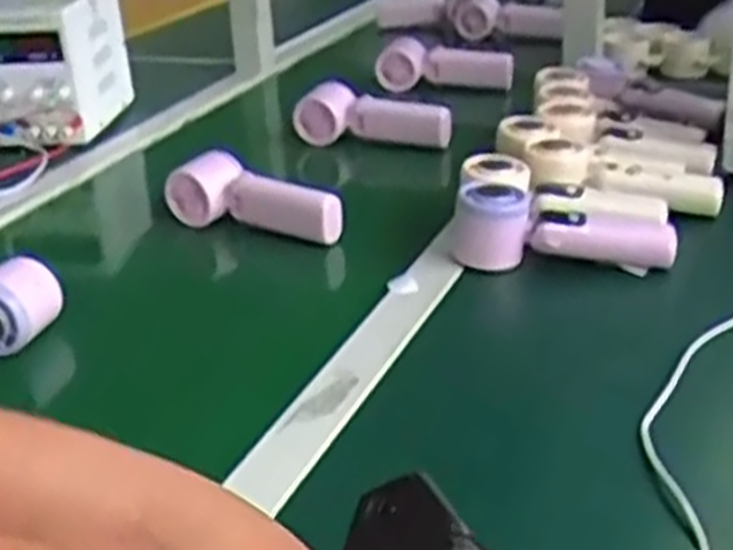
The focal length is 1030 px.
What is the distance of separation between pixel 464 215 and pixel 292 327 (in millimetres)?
236

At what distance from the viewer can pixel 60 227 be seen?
119.4 cm

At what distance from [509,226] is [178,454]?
20.16 inches

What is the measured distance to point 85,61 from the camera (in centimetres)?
115.2

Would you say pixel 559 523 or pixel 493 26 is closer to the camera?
pixel 559 523

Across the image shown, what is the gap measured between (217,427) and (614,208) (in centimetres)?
49.1

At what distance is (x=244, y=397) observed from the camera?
3.456ft

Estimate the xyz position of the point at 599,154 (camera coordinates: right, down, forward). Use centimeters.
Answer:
(20.4, -10.5, 90.8)

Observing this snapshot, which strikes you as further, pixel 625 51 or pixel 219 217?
pixel 625 51

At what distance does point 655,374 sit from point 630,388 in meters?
0.02

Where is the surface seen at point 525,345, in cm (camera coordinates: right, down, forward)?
(10.9, 4.8, 70.4)

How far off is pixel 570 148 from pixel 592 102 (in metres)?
0.16

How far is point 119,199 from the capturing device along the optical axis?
121.8cm

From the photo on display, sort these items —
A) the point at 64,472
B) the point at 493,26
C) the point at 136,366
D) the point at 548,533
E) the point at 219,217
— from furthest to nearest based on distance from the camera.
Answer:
the point at 493,26
the point at 136,366
the point at 219,217
the point at 548,533
the point at 64,472

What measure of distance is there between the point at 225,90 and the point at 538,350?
0.89m

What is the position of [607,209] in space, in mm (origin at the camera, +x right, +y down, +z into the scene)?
(190, -51, 816)

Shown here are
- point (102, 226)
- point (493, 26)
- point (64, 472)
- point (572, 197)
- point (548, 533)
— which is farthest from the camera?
point (493, 26)

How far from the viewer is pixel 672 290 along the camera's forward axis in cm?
73.9

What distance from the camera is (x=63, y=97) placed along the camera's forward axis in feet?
3.66

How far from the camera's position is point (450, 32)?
1.68 meters

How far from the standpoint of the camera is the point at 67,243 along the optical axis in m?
1.20

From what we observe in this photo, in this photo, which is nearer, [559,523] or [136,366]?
[559,523]

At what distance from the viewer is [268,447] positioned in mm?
628
